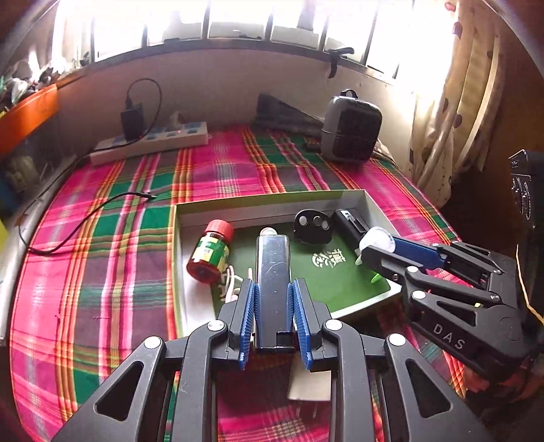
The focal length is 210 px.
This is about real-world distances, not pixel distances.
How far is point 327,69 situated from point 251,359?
0.590 m

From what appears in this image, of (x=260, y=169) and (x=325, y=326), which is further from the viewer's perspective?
(x=260, y=169)

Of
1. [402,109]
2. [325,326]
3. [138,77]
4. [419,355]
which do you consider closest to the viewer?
[419,355]

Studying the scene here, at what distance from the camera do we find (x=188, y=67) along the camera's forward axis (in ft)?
1.067

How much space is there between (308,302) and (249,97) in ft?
1.576

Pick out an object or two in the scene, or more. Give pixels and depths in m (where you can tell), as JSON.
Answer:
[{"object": "loose cable", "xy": [86, 218]}, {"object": "open box", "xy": [268, 201], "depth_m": 0.232}, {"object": "dark heater", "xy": [352, 125], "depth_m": 0.327}, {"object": "power strip", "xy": [149, 143], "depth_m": 0.324}, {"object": "long black flat bar", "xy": [272, 258], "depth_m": 0.129}]

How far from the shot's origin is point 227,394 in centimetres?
12.3

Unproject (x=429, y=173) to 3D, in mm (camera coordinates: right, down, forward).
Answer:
(451, -163, 457)

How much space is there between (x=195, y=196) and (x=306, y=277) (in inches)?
6.93

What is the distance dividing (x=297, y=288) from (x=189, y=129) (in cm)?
38.4

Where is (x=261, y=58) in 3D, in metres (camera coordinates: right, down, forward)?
(-0.023, -0.389, 0.354)

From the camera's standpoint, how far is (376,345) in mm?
67

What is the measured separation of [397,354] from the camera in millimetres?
55

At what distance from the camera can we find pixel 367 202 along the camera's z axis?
0.863 ft

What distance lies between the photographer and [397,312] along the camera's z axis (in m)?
0.187

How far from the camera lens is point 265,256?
130 mm

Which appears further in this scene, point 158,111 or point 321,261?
point 158,111

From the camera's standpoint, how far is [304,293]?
10.3 cm
